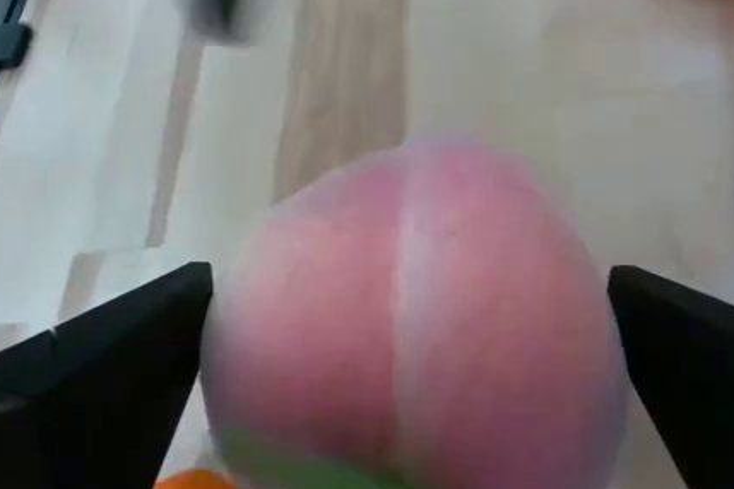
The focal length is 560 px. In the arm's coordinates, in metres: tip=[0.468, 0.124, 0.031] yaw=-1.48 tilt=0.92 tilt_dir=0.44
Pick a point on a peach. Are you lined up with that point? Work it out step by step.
Peach: pixel (414, 351)
Going straight down, the gripper lands at: (417, 288)
Gap right in the image ≈ 0.010 m
Gap up in the image ≈ -0.019 m
Image right, in the arm's axes = (cos(yaw), sin(yaw)) = (cos(-1.48), sin(-1.48)) = (0.091, -0.996)
Image up, in the arm's axes = (-sin(yaw), cos(yaw)) = (0.996, 0.091)
Move = gap right × image right + gap up × image up = 0.010 × (0.091, -0.996) + (-0.019) × (0.996, 0.091) = (-0.018, -0.012) m
Goal = tip + move = (0.468, 0.124) + (-0.018, -0.012) = (0.450, 0.112) m
Distance to move = √((-0.018)² + (-0.012)²) = 0.022 m
Lined up (within 0.02 m)? 0.022 ≥ 0.02, so no
